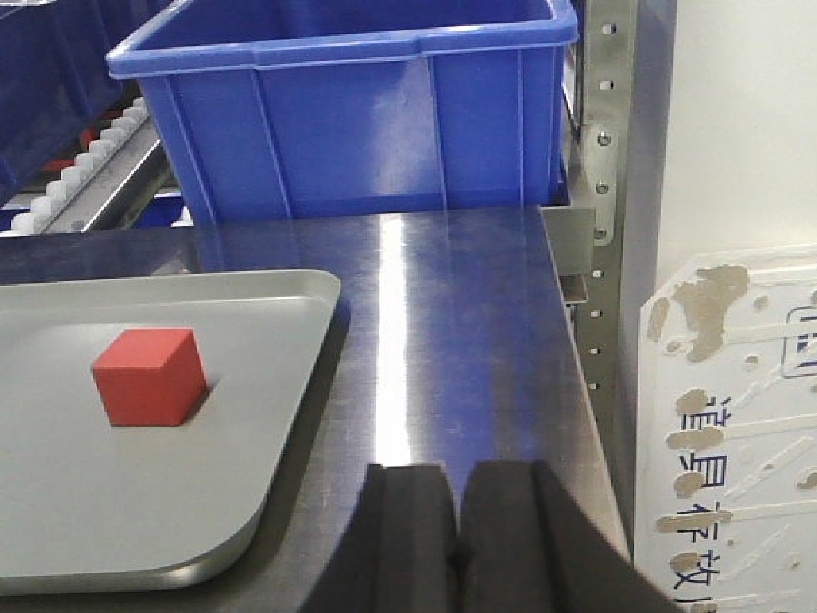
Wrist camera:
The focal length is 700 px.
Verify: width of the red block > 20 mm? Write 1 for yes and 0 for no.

1

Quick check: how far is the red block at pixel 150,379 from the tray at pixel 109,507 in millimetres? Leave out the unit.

60

